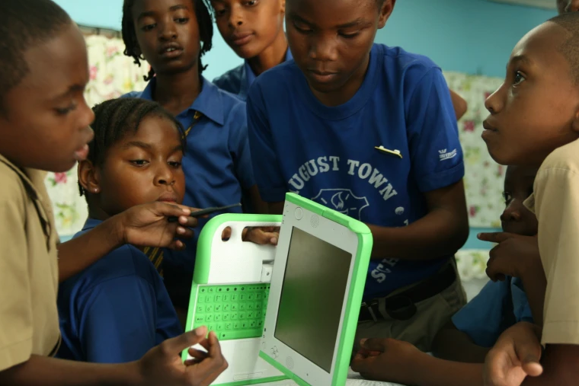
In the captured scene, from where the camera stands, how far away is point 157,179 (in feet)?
4.04

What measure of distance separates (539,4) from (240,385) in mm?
3777

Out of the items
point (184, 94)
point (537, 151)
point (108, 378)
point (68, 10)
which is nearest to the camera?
point (108, 378)

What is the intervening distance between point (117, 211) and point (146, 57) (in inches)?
21.1

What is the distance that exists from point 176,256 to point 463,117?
109 inches

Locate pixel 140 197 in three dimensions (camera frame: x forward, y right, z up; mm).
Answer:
(1219, -290, -9)

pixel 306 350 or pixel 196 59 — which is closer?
pixel 306 350

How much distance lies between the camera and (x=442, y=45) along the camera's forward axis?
12.6 ft

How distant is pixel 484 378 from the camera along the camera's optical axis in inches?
33.1

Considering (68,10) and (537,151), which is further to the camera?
(68,10)

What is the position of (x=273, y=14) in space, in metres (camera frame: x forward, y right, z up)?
(1.67, -0.04, 0.47)

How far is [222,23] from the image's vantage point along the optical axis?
5.35 ft

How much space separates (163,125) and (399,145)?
1.58 ft

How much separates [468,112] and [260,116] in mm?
2765

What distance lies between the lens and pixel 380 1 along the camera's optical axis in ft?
3.78

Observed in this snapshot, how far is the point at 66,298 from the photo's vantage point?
1.03 meters

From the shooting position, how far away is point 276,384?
3.35 ft

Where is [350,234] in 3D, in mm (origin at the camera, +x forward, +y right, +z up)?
(870, 84, -57)

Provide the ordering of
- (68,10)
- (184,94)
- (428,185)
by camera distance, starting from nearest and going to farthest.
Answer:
1. (428,185)
2. (184,94)
3. (68,10)

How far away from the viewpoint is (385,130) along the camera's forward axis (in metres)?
1.22

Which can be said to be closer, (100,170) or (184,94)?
(100,170)

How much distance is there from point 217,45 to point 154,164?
82.0 inches

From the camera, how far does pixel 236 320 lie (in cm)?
101
